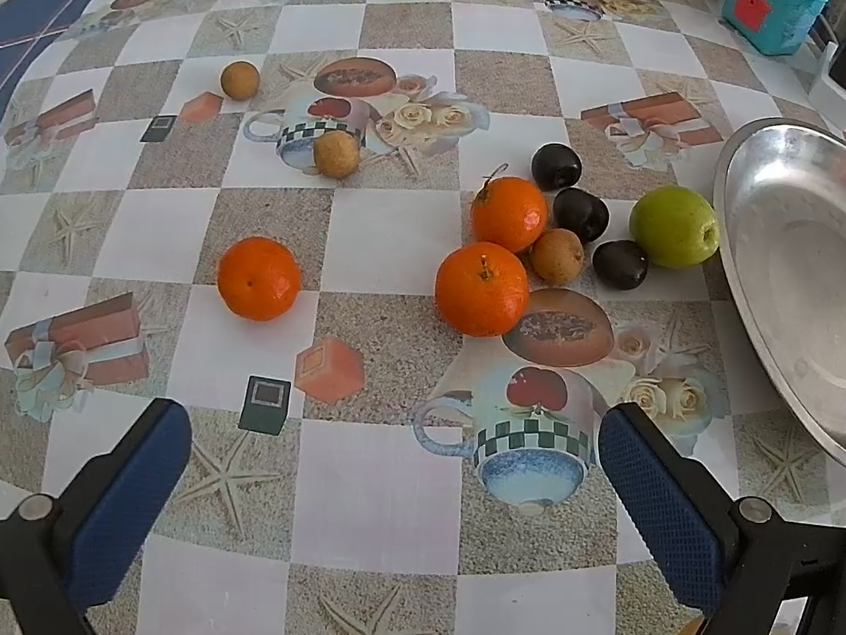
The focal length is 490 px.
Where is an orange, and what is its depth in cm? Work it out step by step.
Pixel: (259, 277)
Edges: (239, 241), (277, 315)
Apparent size = sqrt((277 - 239)^2 + (315 - 241)^2) = 83 px
Real size ≈ 3.6 cm
Distance from the camera = focal length * real size / apparent size = 490 * 3.6 / 83 = 21.3 cm
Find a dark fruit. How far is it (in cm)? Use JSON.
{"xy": [620, 263], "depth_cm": 20.9}
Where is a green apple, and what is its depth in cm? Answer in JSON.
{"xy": [673, 220], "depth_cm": 19.5}
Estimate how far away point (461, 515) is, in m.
0.173
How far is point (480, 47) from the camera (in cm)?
31.2
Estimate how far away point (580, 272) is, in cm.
22.7
